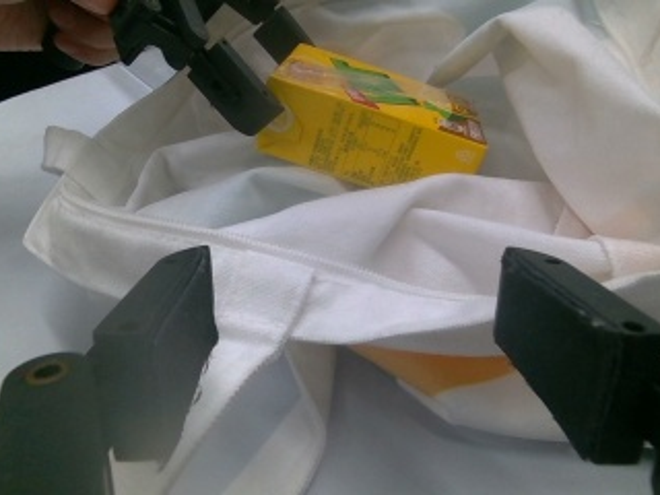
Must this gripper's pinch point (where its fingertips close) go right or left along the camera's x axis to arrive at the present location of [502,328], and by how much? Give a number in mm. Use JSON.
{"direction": "right", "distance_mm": 34}

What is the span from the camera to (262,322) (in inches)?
5.38

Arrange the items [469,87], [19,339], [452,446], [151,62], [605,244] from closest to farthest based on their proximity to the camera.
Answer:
[605,244] < [452,446] < [19,339] < [469,87] < [151,62]

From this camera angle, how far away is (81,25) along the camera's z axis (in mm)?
222

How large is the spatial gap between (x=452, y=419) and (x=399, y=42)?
0.215 metres

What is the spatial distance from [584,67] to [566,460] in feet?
0.462

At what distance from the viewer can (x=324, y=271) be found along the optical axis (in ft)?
0.488

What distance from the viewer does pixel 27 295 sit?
0.248 m

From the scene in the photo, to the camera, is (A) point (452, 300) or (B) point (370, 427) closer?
(A) point (452, 300)

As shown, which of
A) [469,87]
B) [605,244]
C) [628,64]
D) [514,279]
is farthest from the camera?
[469,87]

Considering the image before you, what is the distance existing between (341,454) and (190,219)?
118mm

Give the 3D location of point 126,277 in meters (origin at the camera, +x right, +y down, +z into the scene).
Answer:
(-0.074, 0.011, 0.160)

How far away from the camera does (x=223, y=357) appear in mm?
118

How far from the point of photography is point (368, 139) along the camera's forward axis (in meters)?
0.213

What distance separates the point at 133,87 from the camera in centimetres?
44.9

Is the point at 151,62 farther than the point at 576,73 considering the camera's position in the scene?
Yes

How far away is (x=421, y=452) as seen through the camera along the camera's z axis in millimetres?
160

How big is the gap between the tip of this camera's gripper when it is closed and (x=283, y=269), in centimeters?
3.9

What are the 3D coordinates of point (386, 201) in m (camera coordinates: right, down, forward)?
(0.021, -0.017, 0.168)

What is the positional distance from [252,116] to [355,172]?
0.186 feet

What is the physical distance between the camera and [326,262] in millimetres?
149

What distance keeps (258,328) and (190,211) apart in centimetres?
9.3

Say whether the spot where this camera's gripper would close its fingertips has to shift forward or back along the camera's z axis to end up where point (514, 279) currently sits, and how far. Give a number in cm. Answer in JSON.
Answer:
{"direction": "back", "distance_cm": 1.9}

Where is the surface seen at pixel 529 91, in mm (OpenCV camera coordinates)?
(90, -70, 204)

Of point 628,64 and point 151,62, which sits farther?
point 151,62

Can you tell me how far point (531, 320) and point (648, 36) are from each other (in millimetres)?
158

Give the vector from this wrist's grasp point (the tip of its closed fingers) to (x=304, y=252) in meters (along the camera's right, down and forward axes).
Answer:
(-0.014, -0.005, 0.041)
